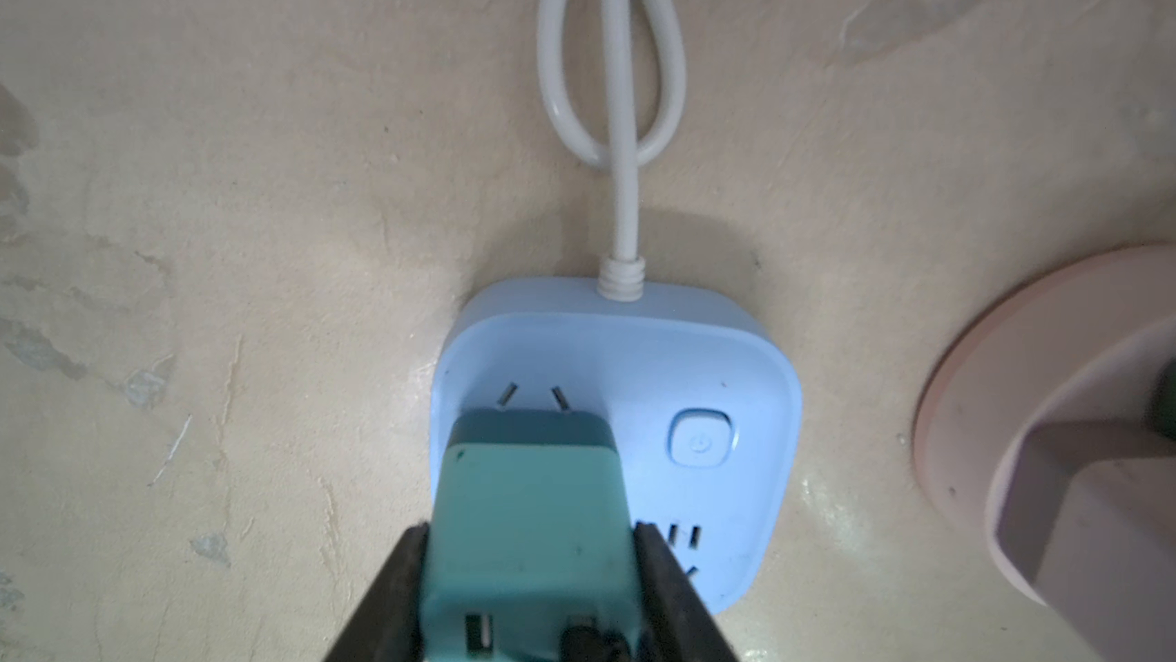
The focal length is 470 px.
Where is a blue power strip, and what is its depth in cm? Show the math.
Location: (721, 374)
Opposite edges: (446, 338), (787, 483)
Size in the image = √((787 − 446)² + (483 − 338)²) = 371 px
Physical size ≈ 9.6 cm
Depth = focal length × physical size / size in the image = 470 × 9.6 / 371 = 12.2 cm
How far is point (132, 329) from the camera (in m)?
0.158
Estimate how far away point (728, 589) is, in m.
0.135
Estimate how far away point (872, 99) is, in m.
0.122
